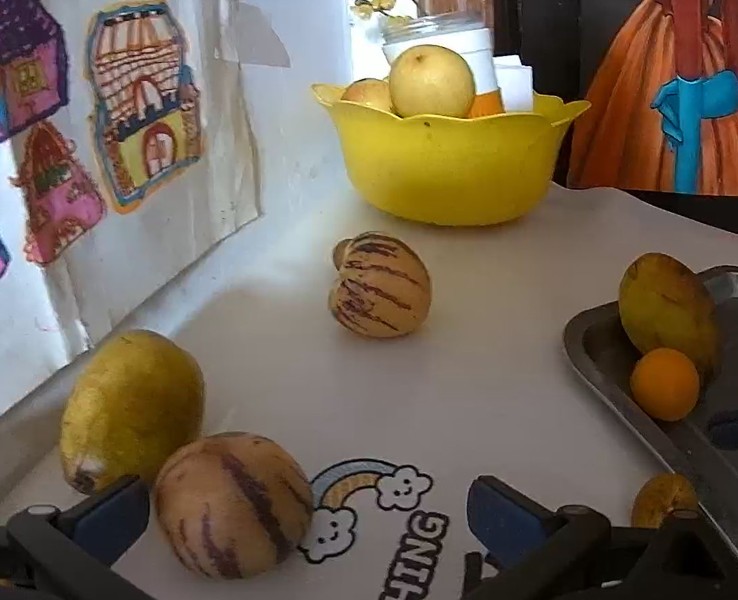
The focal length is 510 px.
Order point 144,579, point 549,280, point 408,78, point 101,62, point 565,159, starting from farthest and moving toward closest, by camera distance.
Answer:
point 565,159 → point 549,280 → point 408,78 → point 101,62 → point 144,579

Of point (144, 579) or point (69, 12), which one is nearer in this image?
point (144, 579)

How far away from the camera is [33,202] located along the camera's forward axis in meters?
0.167

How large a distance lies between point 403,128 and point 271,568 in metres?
0.266

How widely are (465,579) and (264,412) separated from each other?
115mm

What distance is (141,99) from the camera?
0.221m

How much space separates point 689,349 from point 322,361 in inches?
7.30

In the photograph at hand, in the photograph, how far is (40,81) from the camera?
6.32 inches

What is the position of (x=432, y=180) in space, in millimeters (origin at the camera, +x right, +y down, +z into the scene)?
(45, -83, 341)

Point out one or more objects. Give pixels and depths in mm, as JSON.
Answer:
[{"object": "yellow bowl", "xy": [447, 172], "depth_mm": 333}, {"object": "yellow-green mango", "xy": [131, 408], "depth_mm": 158}, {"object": "striped pepino melon", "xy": [234, 504], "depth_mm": 132}]

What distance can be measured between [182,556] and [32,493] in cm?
9.2

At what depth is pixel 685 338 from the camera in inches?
8.28

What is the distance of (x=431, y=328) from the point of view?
0.274m

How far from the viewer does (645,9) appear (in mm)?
616

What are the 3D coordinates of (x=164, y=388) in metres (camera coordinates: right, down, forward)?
(-0.073, 0.031, 0.169)

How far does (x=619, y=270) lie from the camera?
1.098 feet

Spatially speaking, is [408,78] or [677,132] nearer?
[408,78]

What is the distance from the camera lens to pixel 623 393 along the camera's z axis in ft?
0.694
